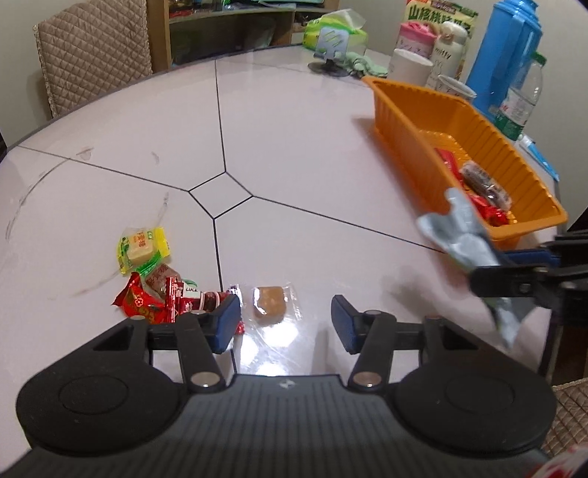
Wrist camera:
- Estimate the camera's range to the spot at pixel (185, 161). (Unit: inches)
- That's 10.9 inches.
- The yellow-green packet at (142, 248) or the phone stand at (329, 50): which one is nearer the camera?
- The yellow-green packet, I think.
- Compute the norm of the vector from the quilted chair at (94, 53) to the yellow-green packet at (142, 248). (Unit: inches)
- Roughly 38.7 inches in a straight line.
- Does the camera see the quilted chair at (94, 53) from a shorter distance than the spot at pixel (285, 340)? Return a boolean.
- false
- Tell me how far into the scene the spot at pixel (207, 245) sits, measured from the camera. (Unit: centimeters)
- 22.0 centimeters.
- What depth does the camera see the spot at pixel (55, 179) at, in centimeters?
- 24.2 centimeters, roughly.
